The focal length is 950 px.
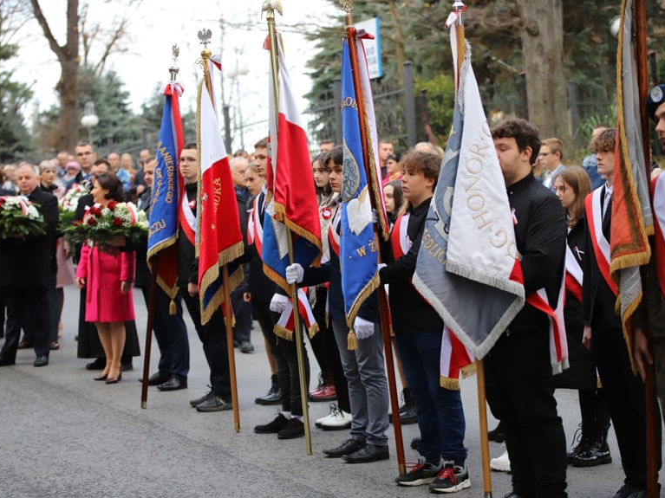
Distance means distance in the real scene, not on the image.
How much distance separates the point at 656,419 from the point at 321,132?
48.6 feet

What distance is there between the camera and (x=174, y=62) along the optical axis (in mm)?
8626

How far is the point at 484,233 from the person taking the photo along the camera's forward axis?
16.3ft

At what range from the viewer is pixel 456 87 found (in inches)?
213

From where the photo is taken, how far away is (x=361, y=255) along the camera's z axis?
19.5 feet

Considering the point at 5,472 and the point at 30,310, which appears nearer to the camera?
the point at 5,472

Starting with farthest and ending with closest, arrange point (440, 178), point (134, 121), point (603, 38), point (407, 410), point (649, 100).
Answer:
point (134, 121) → point (603, 38) → point (407, 410) → point (440, 178) → point (649, 100)

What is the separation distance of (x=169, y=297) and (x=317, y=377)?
168 centimetres

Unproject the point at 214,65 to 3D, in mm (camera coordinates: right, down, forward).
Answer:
(-1005, -1566, 8063)

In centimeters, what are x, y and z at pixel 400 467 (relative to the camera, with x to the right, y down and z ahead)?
(43, 137, 591)

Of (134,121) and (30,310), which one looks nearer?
(30,310)

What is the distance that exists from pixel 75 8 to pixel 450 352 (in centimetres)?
2358

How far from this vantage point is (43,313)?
1089cm

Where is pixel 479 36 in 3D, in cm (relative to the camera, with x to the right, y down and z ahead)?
(355, -514, 2290)

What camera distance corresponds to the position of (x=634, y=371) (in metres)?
4.54

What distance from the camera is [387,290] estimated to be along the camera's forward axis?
6.16 m

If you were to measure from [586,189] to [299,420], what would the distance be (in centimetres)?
279

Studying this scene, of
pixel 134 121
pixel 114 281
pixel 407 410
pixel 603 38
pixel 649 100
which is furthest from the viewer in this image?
pixel 134 121

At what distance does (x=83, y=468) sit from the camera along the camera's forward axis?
21.4 ft

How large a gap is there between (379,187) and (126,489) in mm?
2516

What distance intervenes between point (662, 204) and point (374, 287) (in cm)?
206

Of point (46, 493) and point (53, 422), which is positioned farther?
point (53, 422)

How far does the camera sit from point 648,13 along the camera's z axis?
2102cm
